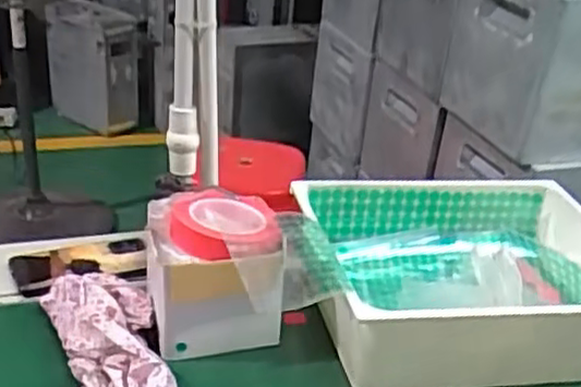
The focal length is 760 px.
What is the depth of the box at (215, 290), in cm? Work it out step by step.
Edge pixels: (201, 192), (201, 358)
Physical span ≈ 17.9 cm
Apparent span = 358 − 192 = 166 px
Depth = focal length × physical span / apparent span = 760 × 17.9 / 166 = 82.0 cm
